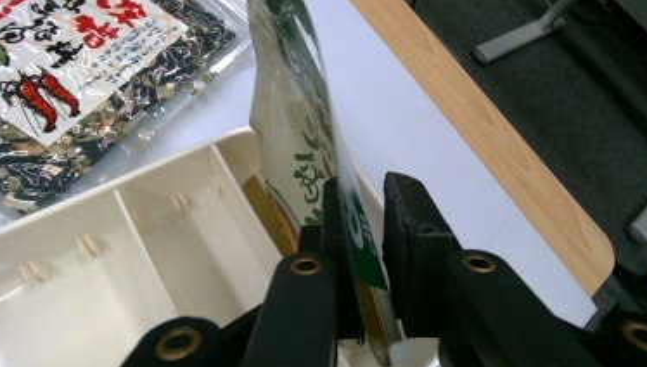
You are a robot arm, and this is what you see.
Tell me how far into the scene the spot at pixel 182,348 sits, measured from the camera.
That's 0.055 m.
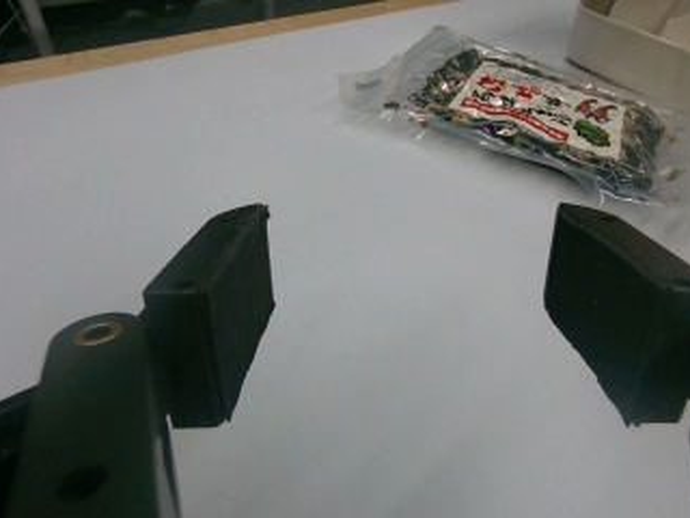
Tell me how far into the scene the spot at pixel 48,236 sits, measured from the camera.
That's 0.232 m.
